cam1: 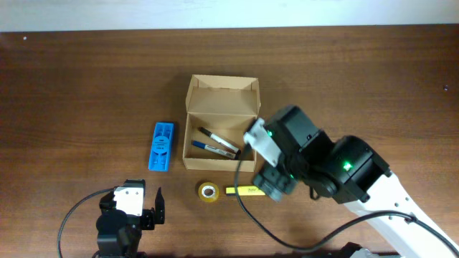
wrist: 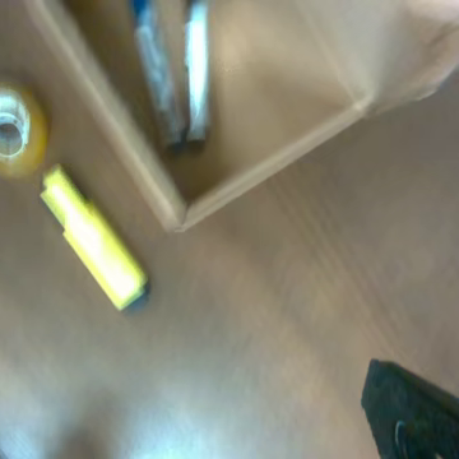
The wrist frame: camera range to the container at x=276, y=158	340 millimetres.
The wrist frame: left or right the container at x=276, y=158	Right.
